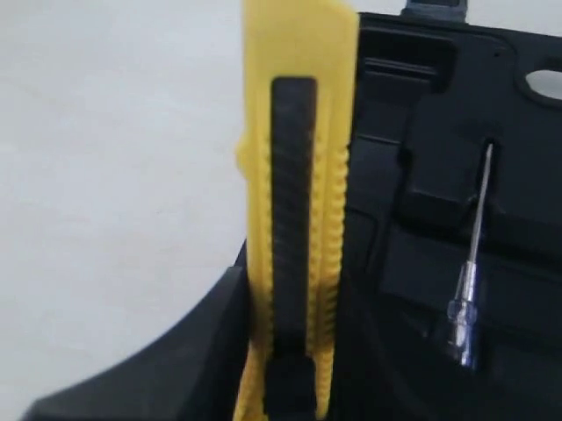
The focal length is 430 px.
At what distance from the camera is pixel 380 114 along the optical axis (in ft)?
0.68

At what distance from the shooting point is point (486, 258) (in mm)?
167

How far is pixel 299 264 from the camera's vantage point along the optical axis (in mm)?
104

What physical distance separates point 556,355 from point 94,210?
0.21 m

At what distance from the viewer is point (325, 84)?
0.08 meters

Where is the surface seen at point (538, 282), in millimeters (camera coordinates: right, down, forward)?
(95, 33, 160)

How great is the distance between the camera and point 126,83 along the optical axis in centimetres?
27.0

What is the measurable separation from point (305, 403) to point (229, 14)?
0.25 meters

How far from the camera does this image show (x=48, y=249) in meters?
0.22

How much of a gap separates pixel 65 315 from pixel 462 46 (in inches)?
8.86

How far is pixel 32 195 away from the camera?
0.771 feet

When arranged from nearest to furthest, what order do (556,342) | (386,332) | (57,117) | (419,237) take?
(386,332), (556,342), (419,237), (57,117)

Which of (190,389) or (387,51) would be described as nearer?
(190,389)

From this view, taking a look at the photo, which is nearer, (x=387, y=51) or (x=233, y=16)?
(x=387, y=51)

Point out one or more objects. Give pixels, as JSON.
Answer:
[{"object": "yellow-black utility knife", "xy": [299, 175]}, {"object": "clear handle", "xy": [471, 262]}]

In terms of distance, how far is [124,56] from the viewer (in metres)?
0.28

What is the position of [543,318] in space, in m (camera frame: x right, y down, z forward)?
(0.091, 0.044, 0.151)

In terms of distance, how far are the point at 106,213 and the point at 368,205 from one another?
13.1 cm
